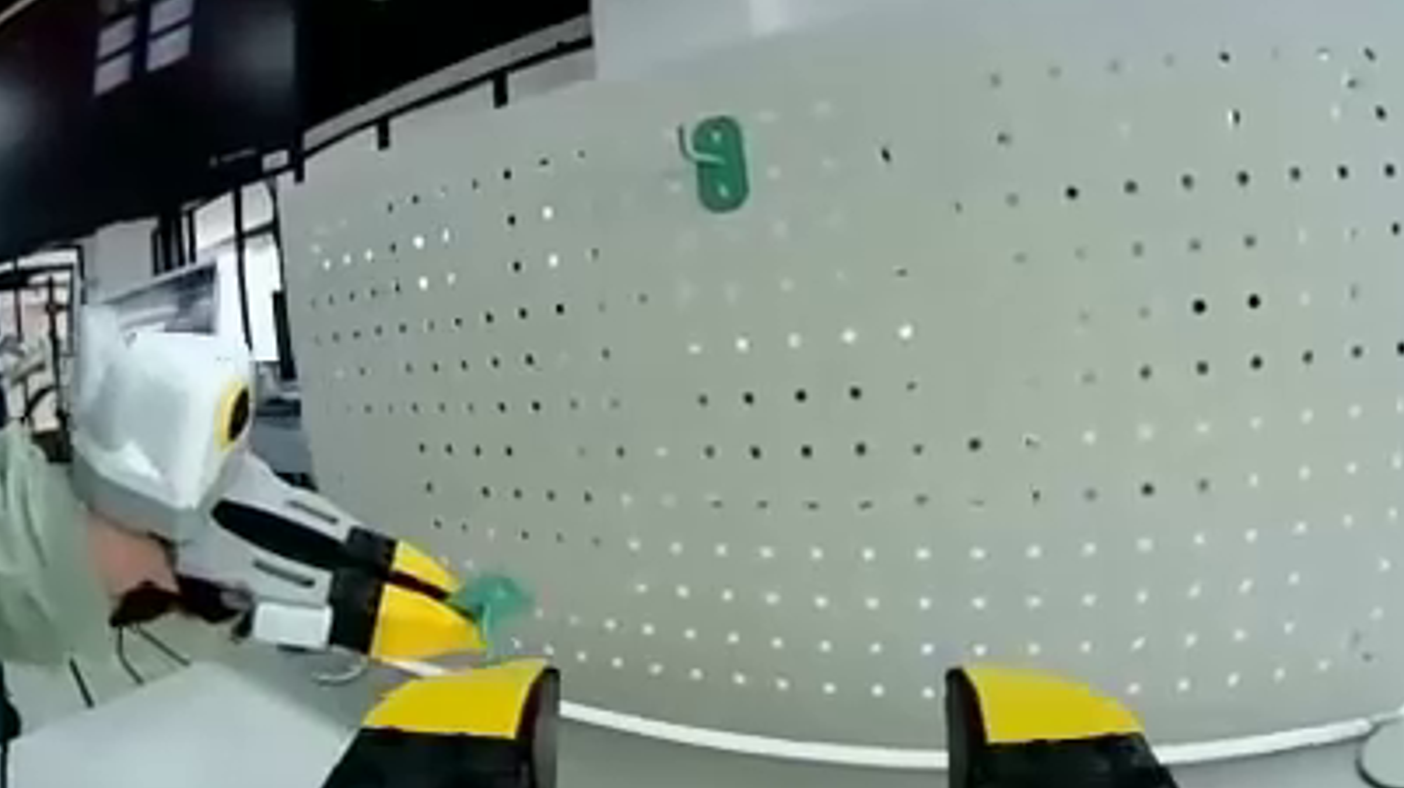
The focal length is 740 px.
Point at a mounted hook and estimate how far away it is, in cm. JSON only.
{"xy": [716, 169], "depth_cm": 33.9}
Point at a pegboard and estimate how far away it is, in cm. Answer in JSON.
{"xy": [978, 411], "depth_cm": 30.5}
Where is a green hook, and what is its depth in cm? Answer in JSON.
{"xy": [491, 597], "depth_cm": 27.9}
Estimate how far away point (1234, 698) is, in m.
0.266
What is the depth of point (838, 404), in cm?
32.9
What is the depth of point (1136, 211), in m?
0.271
